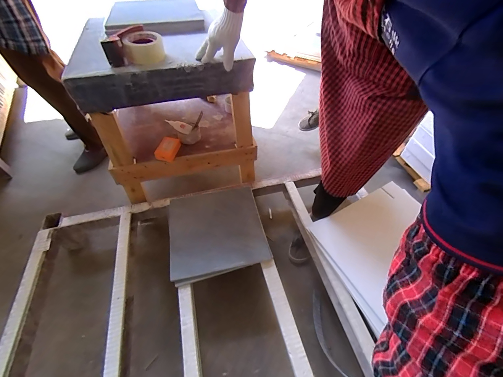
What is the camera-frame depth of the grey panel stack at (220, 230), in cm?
80.8
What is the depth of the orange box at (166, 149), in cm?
84.4
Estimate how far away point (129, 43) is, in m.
0.602
